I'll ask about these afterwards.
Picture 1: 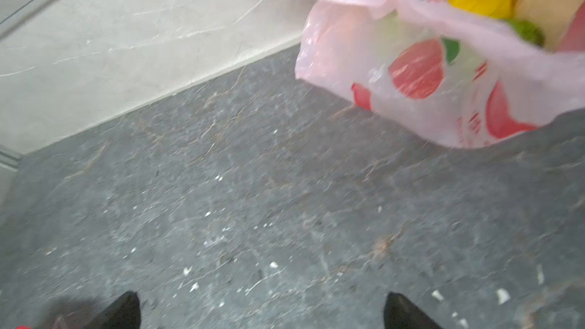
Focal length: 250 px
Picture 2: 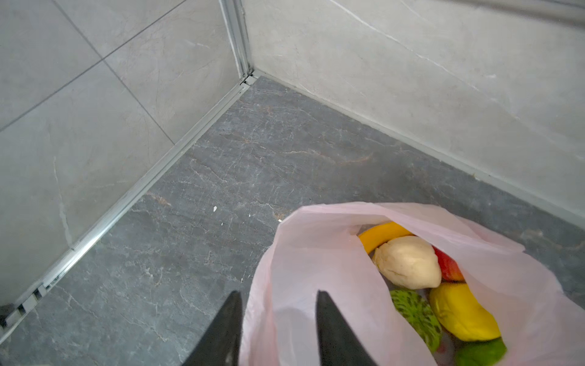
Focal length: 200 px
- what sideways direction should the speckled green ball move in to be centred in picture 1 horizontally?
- Left.
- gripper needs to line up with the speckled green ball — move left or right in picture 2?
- Right.
